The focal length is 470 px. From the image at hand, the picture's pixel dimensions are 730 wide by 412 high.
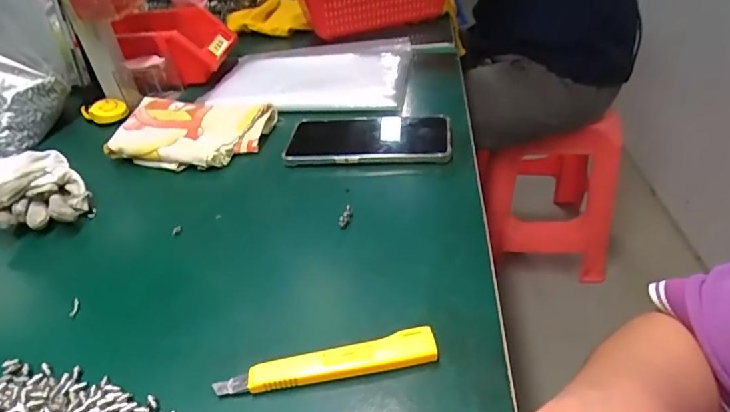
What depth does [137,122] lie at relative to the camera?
539mm

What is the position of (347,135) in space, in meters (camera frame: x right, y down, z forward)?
(-0.021, -0.083, 0.554)

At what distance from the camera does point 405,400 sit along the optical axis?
0.27 m

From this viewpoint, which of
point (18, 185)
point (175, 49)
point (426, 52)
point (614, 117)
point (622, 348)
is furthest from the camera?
point (614, 117)

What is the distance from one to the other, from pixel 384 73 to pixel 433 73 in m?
0.11

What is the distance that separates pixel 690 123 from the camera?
1119 mm

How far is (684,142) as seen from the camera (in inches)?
45.43

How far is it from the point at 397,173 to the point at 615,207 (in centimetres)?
97.6

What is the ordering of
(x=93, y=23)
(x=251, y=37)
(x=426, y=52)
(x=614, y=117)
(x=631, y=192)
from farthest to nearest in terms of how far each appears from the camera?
1. (x=631, y=192)
2. (x=614, y=117)
3. (x=251, y=37)
4. (x=426, y=52)
5. (x=93, y=23)

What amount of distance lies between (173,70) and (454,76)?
0.39 m

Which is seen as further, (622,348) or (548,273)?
(548,273)

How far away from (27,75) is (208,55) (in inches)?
8.37

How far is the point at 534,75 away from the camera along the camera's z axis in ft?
3.20

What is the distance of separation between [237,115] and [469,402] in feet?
1.37

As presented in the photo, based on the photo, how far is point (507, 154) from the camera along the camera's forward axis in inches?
42.03

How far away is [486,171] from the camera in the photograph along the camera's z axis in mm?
1096

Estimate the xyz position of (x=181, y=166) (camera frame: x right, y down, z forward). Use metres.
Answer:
(-0.193, -0.041, 0.498)

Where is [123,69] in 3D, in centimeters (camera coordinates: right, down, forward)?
(-31.2, -17.6, 61.3)

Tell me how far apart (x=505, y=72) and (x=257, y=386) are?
888mm

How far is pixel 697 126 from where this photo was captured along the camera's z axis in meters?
1.13

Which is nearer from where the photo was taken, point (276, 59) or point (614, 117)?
point (276, 59)

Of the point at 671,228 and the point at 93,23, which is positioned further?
the point at 671,228

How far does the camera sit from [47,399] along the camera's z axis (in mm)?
290
